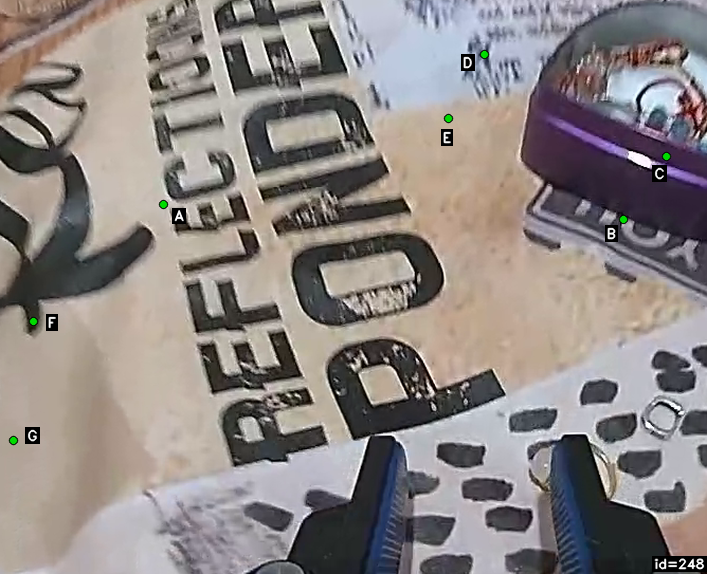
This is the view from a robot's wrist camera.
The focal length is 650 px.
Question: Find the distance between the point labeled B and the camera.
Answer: Somewhere near 0.19 m.

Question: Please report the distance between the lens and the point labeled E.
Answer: 0.22 m, roughly.

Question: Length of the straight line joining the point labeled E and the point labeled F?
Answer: It comes to 0.15 m.

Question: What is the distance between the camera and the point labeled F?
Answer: 0.17 m from the camera.

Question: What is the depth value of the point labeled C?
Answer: Around 0.17 m.

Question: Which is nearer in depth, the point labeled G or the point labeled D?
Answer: The point labeled G, by the look of it.

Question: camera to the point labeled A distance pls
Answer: Maybe 0.20 m.

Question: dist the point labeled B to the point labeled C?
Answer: Just about 0.03 m.

